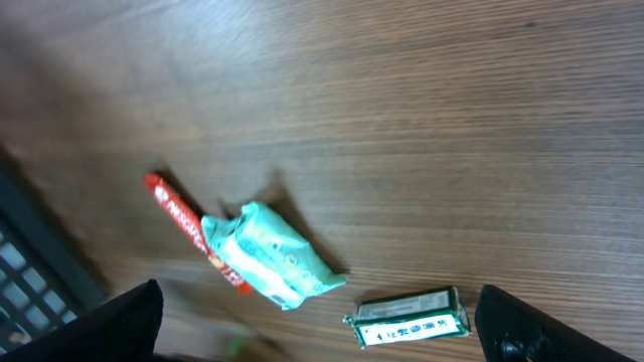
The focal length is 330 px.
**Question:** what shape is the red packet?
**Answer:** long, thin stick

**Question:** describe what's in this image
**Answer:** A wood-grain surface holds a red stick packet, a mint-green wrapped packet and a small green-and-white pack, with dark gripper fingers at the bottom corners and part of a dark grid-patterned object at the left edge.

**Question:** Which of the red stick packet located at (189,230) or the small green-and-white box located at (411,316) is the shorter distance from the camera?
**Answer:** The small green-and-white box.

